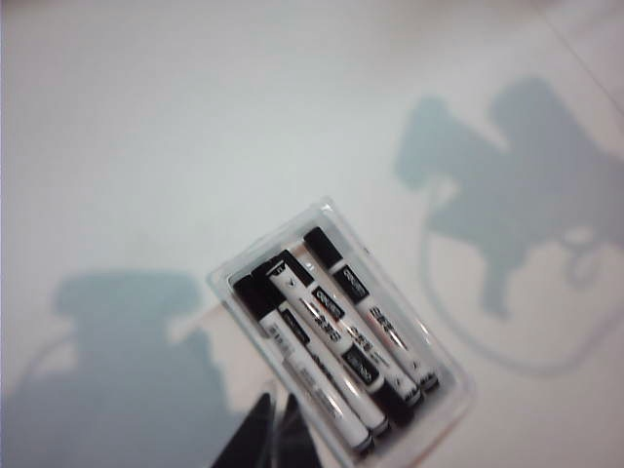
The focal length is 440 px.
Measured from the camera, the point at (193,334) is 11.9 inches away.
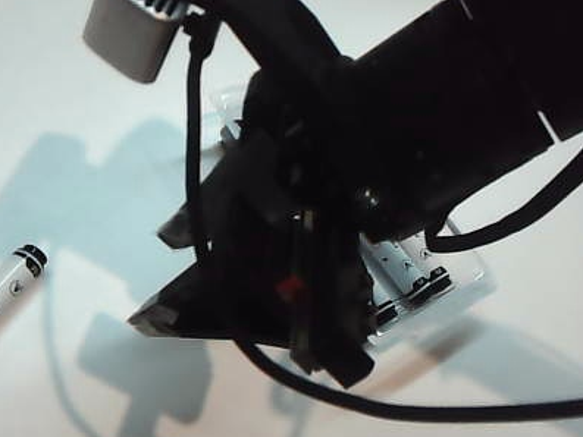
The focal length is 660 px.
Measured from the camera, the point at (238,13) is 7.3 inches away.
